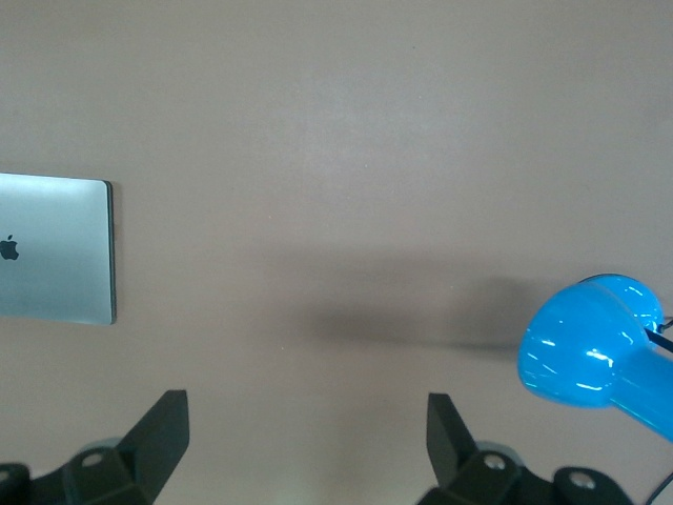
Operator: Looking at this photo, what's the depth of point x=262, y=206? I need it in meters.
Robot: 0.561 m
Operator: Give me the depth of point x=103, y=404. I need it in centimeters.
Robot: 63.2 cm
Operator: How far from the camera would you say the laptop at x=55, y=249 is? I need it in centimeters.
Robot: 58.3 cm
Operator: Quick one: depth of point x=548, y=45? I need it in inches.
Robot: 19.7 in
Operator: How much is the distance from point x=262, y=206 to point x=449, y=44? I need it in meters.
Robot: 0.320 m
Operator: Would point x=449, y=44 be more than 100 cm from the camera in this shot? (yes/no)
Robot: no
